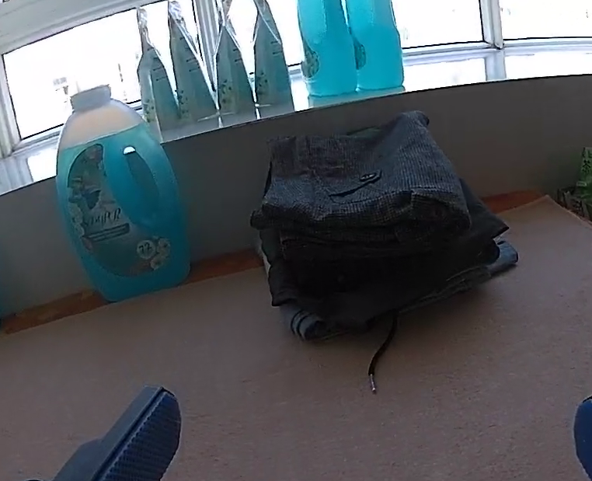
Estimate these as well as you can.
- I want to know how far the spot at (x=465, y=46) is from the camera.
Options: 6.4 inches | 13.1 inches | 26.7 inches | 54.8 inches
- 54.8 inches
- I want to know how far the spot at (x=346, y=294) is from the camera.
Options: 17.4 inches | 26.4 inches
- 17.4 inches
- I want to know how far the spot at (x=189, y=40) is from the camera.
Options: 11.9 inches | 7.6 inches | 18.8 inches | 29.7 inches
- 29.7 inches
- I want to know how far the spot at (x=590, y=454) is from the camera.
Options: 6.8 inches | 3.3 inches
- 3.3 inches
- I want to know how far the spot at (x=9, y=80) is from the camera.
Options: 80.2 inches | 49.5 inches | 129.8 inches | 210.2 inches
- 49.5 inches
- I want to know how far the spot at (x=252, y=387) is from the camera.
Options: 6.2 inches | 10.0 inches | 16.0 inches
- 16.0 inches
